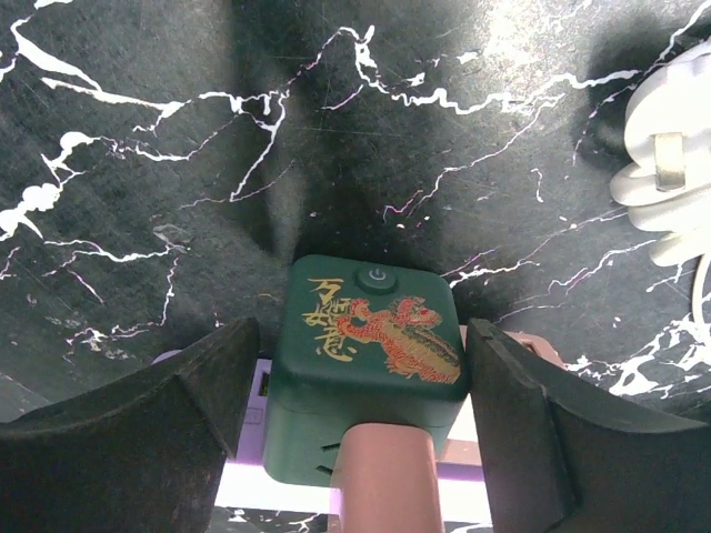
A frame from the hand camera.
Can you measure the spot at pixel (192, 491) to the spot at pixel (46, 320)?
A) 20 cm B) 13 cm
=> B
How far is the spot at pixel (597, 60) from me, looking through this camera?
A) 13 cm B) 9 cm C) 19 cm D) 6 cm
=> A
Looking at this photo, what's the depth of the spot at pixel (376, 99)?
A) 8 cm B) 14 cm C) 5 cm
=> B
